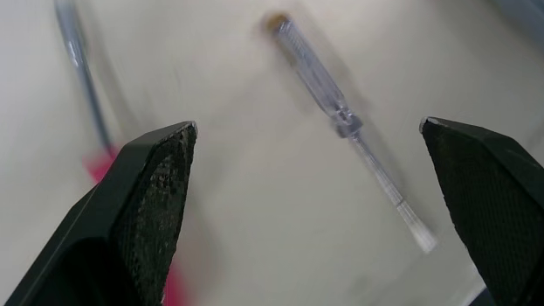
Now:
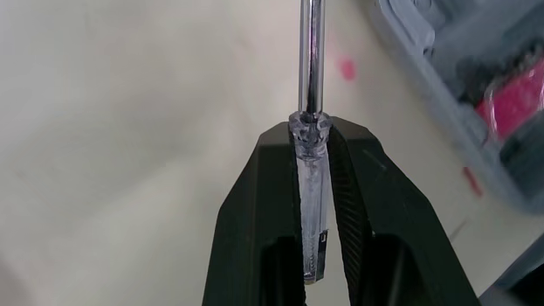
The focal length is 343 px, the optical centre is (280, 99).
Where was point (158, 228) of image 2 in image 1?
[277, 108]
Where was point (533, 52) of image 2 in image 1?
out of view
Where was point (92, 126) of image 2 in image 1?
[223, 30]
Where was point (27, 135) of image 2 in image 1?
[176, 40]
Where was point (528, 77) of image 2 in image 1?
out of view
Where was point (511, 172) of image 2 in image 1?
out of view
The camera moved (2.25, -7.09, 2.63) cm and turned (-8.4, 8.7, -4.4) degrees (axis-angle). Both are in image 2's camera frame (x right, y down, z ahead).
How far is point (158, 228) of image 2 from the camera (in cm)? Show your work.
In image 1: (277, 108)
Lens distortion: small
Without the rotation = (277, 108) rotated by (8.4, -8.7, 4.4) degrees = (225, 55)
Parallax in y = 55 - 228 = -173 px
Pixels from centre = 55 - 99 = -44 px
Depth = (focal length · move down - pixels from centre · move ahead) / parallax = (343 · (-7.09) - (-44) · 2.63) / (-173) = (-2431.87 - (-115.72)) / (-173) = -2316.15 / (-173) = 13.4 cm
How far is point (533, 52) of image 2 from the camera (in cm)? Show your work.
In image 1: out of view, so can't triangulate
Depth by eye ≈ 14.7 cm
